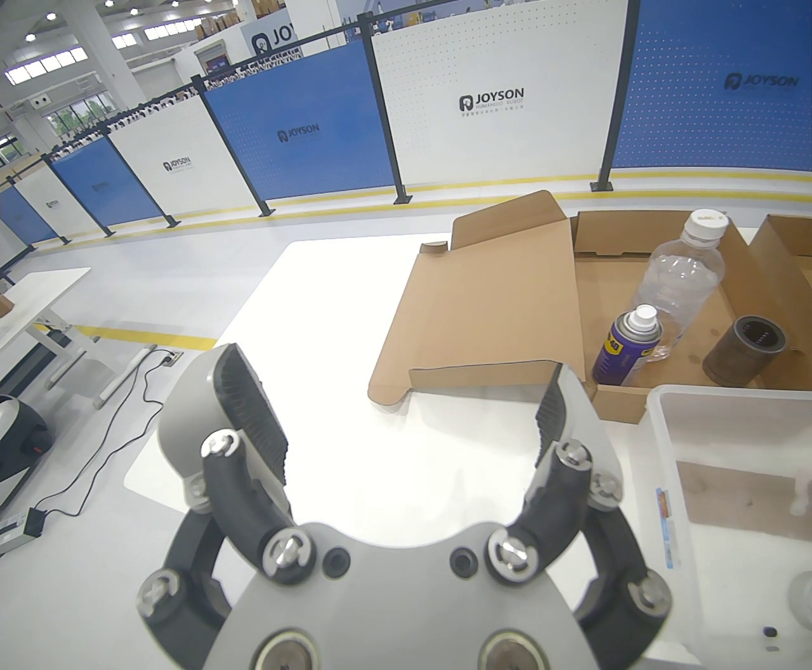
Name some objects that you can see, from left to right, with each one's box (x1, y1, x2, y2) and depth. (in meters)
blue partition panel: [53, 137, 161, 226], 3.296 m
white partition panel: [110, 96, 256, 215], 2.777 m
white table: [124, 233, 594, 607], 0.351 m
blue partition panel: [206, 43, 393, 200], 2.285 m
cardboard box: [368, 191, 786, 423], 0.427 m
white partition panel: [373, 0, 626, 183], 1.777 m
blue spray can: [593, 305, 662, 385], 0.286 m
clear plastic bottle: [630, 209, 728, 362], 0.269 m

